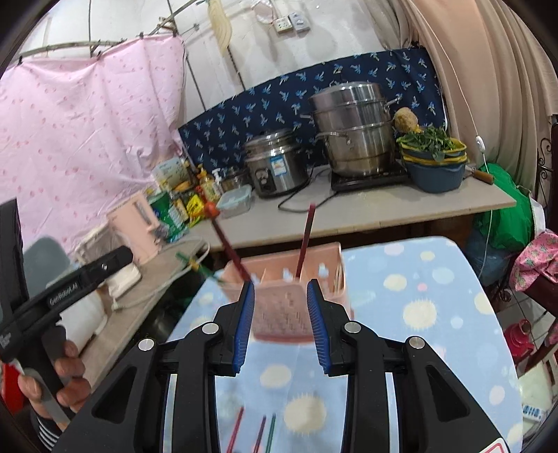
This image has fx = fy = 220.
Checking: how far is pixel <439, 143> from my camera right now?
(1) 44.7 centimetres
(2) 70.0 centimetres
1
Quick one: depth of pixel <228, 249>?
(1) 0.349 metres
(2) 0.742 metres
1
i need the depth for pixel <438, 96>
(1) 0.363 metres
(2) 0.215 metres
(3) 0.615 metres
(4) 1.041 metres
3
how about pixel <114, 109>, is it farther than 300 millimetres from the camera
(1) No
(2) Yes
2
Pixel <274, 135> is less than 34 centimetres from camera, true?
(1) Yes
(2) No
2
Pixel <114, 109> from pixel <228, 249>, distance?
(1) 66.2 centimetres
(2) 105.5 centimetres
2
